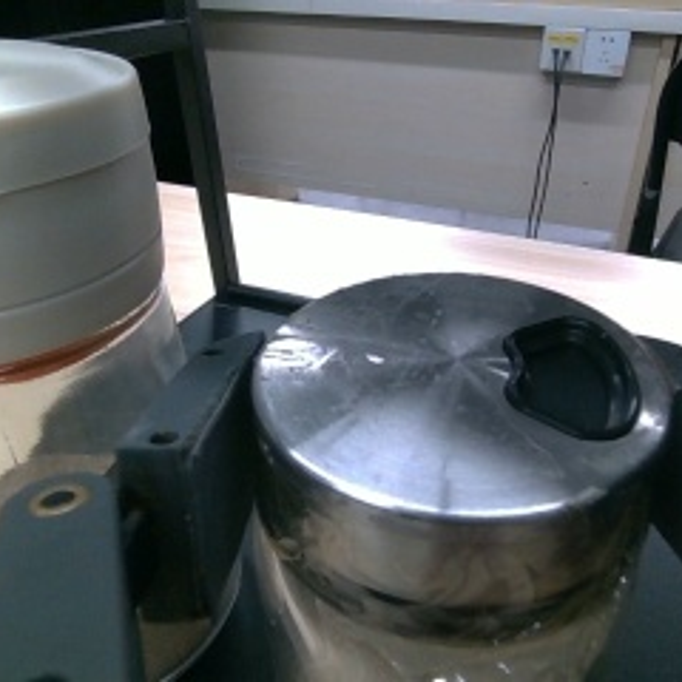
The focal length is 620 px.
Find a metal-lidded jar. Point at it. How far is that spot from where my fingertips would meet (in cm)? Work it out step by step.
Where the fingertips would meet: pixel (436, 389), depth ≈ 11.2 cm
Metal-lidded jar: pixel (456, 410), depth ≈ 7.3 cm
Ahead = object depth − fingertip depth = 7.3 − 11.2 = -3.9 cm
Right of the fingertips ≈ -0.1 cm
Down from the fingertips ≈ 0.0 cm
Distance = √(ahead² + right² + down²) = √((-3.9)² + (-0.1)² + 0.0²) = 3.9 cm
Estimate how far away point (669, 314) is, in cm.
34.3
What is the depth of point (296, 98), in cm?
165.4
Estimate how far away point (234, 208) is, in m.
0.481
